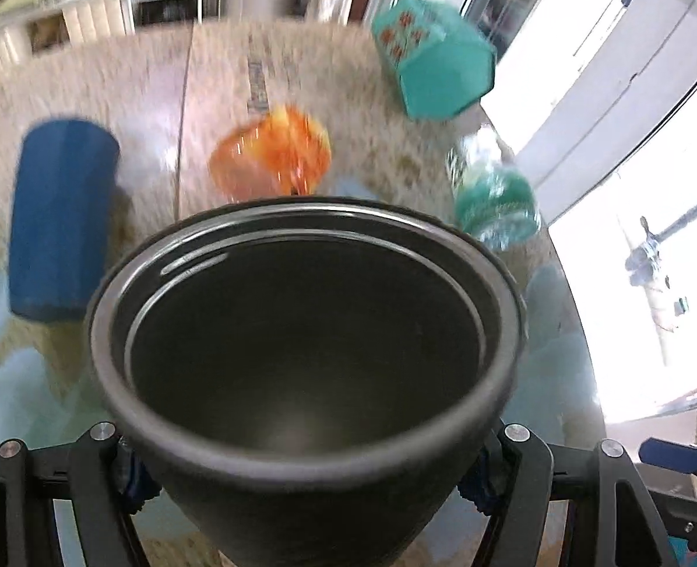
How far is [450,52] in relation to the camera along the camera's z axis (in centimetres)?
25.0

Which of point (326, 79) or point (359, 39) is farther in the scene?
point (359, 39)

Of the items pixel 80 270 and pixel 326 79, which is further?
pixel 326 79

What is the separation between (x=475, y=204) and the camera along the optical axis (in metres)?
0.24

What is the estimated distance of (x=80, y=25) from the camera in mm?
870

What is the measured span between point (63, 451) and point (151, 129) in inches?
10.38

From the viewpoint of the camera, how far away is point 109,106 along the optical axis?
0.24 meters

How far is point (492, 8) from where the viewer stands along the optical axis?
128.5 centimetres

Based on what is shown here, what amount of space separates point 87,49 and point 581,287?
1.78 meters

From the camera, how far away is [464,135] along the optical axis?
1.087 feet

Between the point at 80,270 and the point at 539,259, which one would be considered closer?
the point at 80,270

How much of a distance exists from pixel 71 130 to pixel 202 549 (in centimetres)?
25.8

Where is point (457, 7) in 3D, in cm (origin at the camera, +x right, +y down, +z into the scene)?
(32.0, -73.9, 72.8)

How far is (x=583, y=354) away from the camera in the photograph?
0.27m

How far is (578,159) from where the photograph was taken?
1.760 ft

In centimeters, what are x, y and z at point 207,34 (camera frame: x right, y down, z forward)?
(-15.1, -27.6, 30.5)

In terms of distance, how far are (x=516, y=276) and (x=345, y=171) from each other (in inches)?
6.55

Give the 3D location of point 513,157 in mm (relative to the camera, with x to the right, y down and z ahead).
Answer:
(131, -96, 247)

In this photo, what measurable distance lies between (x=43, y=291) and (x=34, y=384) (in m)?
0.08

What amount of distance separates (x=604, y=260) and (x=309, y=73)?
5.897 feet

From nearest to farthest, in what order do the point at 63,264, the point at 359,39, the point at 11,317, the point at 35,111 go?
the point at 63,264
the point at 11,317
the point at 35,111
the point at 359,39

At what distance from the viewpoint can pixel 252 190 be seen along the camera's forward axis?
19.9 centimetres

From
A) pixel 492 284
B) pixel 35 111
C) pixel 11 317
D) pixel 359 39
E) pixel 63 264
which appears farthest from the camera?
pixel 359 39
